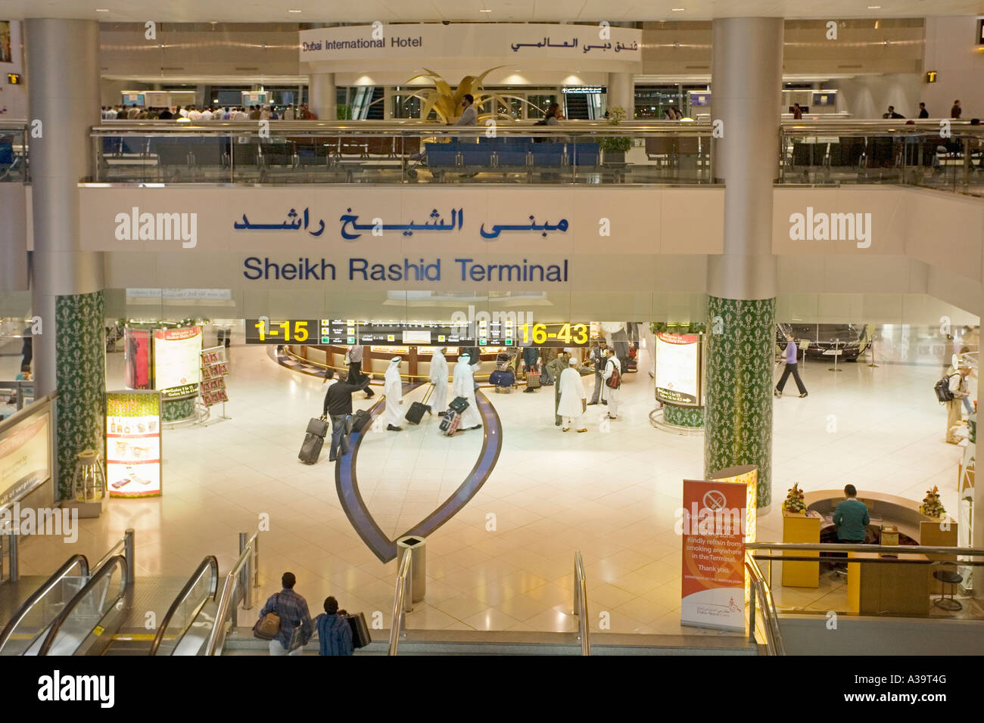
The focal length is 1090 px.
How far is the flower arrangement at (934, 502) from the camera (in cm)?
1050.8
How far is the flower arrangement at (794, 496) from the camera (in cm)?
1054.7
